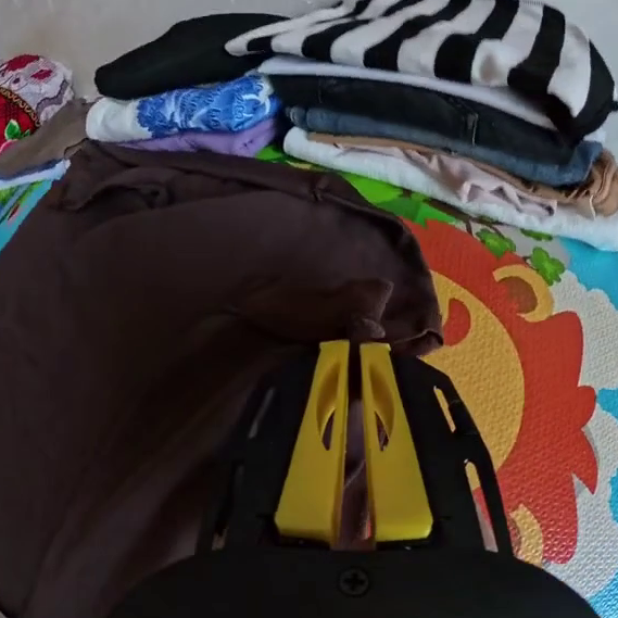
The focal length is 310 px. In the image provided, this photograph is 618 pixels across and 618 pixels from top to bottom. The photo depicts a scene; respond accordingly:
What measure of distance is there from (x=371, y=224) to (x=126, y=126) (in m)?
0.511

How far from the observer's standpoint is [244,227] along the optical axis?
0.348 metres

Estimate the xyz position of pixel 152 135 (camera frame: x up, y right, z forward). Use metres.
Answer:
(0.320, -0.291, 0.487)

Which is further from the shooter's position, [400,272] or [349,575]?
[400,272]

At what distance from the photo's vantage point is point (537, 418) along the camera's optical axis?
23.0cm

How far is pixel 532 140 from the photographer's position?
267 millimetres

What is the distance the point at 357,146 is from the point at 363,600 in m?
0.490

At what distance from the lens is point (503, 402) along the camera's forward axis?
244 millimetres

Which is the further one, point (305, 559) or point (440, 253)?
point (440, 253)

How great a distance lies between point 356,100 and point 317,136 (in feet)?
0.324

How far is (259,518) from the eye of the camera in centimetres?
5.7

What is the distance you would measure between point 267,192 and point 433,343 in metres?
0.265

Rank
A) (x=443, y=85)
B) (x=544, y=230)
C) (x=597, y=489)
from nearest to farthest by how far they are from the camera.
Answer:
(x=597, y=489), (x=443, y=85), (x=544, y=230)

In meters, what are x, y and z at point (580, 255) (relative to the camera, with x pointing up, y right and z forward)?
(0.095, 0.394, 0.337)

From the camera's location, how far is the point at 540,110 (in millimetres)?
236

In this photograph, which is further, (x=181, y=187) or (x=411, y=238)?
(x=181, y=187)

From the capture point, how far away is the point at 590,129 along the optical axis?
197 mm

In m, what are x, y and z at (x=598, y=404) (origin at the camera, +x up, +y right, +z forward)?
(-0.095, 0.314, 0.224)

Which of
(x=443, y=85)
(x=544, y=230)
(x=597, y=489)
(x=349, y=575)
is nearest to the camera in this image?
(x=349, y=575)

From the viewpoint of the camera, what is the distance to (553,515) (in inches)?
7.02

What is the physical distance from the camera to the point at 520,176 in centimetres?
33.0

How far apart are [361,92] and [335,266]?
0.768 feet

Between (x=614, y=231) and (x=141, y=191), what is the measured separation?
26.59 inches
